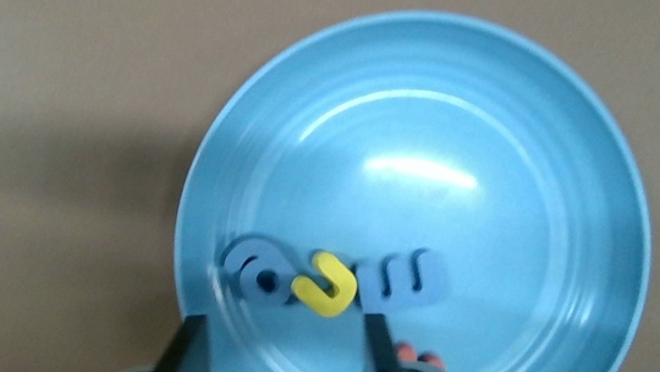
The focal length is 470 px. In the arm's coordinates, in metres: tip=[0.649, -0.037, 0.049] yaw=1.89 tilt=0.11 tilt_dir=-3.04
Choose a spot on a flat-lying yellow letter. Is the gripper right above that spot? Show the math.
Flat-lying yellow letter: pixel (344, 291)
Spot straight below the gripper: (288, 299)
Offset right in the picture: about 0.024 m
Offset up in the picture: about 0.005 m
Picture right, in the arm's axes = (cos(yaw), sin(yaw)) = (cos(1.89), sin(1.89)) = (-0.314, 0.949)
Picture up, in the arm's axes = (-sin(yaw), cos(yaw)) = (-0.949, -0.314)
Move = offset right * picture right + offset up * picture up = 0.024 * (-0.314, 0.949) + 0.005 * (-0.949, -0.314) = (-0.012, 0.021) m
New position = tip + move = (0.649, -0.037) + (-0.012, 0.021) = (0.637, -0.016) m
Distance to move = sqrt((-0.012)^2 + 0.021^2) = 0.024 m
Lined up (within 0.02 m)? 0.024 >= 0.02, so no
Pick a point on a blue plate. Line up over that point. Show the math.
Blue plate: pixel (509, 111)
Spot straight below the gripper: (288, 299)
Offset right in the picture: about 0.098 m
Offset up in the picture: about 0.081 m
Picture right, in the arm's axes = (cos(yaw), sin(yaw)) = (cos(1.89), sin(1.89)) = (-0.314, 0.949)
Picture up, in the arm's axes = (-sin(yaw), cos(yaw)) = (-0.949, -0.314)
Move = offset right * picture right + offset up * picture up = 0.098 * (-0.314, 0.949) + 0.081 * (-0.949, -0.314) = (-0.108, 0.068) m
New position = tip + move = (0.649, -0.037) + (-0.108, 0.068) = (0.541, 0.031) m
Distance to move = sqrt((-0.108)^2 + 0.068^2) = 0.128 m
Lined up before the move (within 0.02 m)? 0.128 >= 0.02, so no
